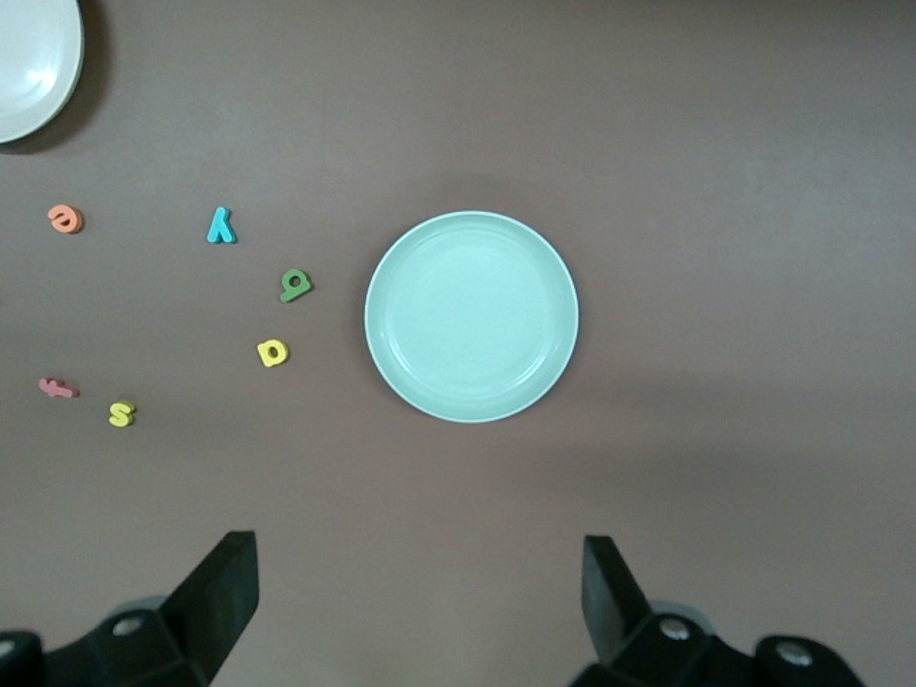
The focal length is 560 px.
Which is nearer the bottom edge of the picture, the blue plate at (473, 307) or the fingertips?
The fingertips are closer to the bottom edge than the blue plate at (473, 307).

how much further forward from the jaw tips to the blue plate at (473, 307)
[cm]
Only counting the approach direction, the blue plate at (473, 307) is forward of the fingertip plane by 37.9 centimetres.

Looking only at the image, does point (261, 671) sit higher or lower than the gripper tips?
In the image, point (261, 671) appears lower than the gripper tips.

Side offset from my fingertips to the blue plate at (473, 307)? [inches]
The side offset from the fingertips to the blue plate at (473, 307) works out to 1.0 inches to the right.

